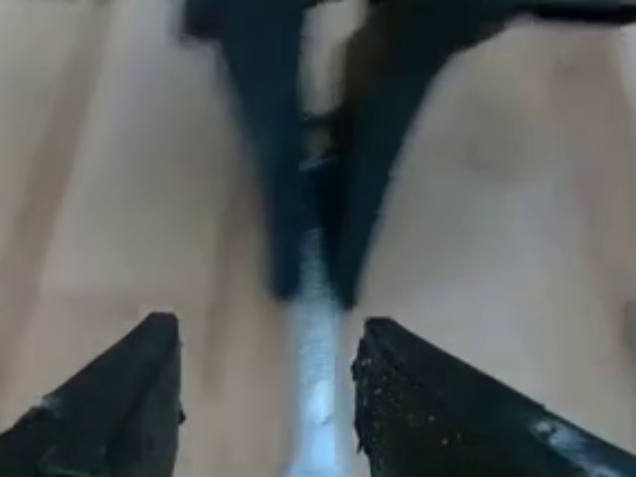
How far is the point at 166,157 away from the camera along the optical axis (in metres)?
0.20

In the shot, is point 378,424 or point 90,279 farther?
point 90,279

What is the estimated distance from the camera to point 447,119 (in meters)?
0.23

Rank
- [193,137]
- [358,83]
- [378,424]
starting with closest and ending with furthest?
1. [378,424]
2. [358,83]
3. [193,137]

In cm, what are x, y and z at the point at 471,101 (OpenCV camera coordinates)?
(4.7, -4.4, 23.9)

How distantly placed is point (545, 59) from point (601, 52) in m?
0.02

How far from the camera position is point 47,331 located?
0.537 feet

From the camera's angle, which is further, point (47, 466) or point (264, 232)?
point (264, 232)

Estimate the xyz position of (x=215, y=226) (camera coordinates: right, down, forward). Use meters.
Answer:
(-0.028, -0.003, 0.191)

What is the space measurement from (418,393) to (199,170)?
13.0 centimetres

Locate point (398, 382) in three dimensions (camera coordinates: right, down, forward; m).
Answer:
(0.009, 0.017, 0.087)

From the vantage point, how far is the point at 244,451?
0.534 ft

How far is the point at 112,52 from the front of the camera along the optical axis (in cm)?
21.2

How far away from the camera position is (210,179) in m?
0.20

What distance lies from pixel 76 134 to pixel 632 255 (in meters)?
0.16

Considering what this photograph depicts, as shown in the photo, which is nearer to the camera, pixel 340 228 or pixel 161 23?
pixel 340 228

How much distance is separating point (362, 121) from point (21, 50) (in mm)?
107

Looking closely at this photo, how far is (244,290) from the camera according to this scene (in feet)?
0.60

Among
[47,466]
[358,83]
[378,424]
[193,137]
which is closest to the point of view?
[47,466]

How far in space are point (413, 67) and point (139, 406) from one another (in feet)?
0.39

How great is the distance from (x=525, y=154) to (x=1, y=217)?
0.509 ft

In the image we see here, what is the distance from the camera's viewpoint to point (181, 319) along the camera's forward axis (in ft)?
0.57

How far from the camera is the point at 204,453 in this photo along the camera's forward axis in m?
0.16
